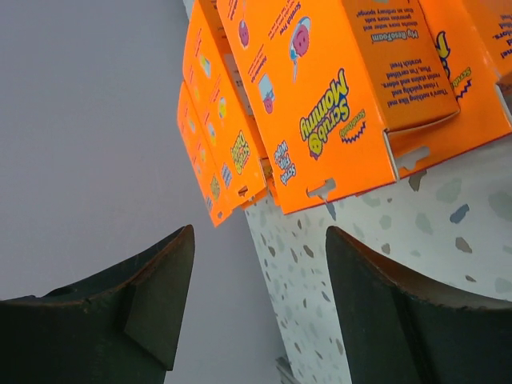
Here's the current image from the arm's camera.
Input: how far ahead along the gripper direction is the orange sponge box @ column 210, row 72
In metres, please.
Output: About 0.151 metres.
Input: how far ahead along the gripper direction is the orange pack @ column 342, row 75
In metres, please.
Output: About 0.035 metres.
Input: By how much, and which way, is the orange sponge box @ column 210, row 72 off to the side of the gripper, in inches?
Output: Left 1.6 inches.
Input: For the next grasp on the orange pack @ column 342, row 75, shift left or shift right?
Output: Right.
